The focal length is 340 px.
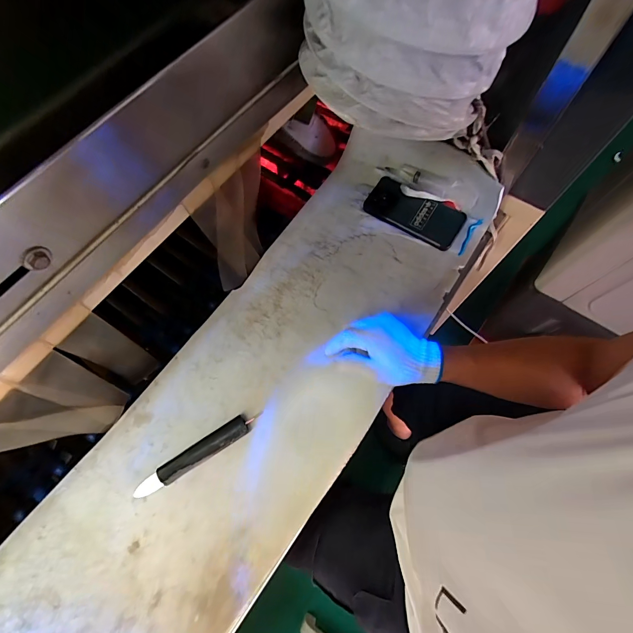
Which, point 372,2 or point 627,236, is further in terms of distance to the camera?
point 627,236

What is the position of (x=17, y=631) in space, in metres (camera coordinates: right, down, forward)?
(-0.367, 0.386, 0.418)

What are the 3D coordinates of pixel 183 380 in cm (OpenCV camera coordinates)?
(-20.3, 9.8, 51.9)

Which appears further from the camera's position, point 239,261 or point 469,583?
point 239,261

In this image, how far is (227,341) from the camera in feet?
1.77

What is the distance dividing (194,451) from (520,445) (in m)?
0.40

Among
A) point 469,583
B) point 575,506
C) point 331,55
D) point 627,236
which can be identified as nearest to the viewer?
point 575,506

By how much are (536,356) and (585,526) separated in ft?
1.03

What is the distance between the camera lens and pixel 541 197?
0.56 metres

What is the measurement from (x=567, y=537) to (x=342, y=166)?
24.00 inches

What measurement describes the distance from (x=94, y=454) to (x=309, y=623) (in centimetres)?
87.7

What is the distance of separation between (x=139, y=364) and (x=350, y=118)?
434mm

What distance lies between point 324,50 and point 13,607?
74.1 centimetres

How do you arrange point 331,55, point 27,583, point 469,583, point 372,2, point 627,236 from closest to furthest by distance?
point 469,583, point 372,2, point 331,55, point 27,583, point 627,236

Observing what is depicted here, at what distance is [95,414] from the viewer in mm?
466

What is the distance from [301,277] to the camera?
578 millimetres

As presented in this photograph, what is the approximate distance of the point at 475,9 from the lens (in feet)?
0.84

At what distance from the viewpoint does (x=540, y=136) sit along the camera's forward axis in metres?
0.47

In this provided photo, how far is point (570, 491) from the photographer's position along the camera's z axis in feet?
0.69

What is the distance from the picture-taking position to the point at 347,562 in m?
0.52

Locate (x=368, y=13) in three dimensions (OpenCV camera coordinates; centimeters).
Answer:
(4.3, -24.9, 28.1)

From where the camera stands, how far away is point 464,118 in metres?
0.38

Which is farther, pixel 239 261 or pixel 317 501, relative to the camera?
pixel 239 261
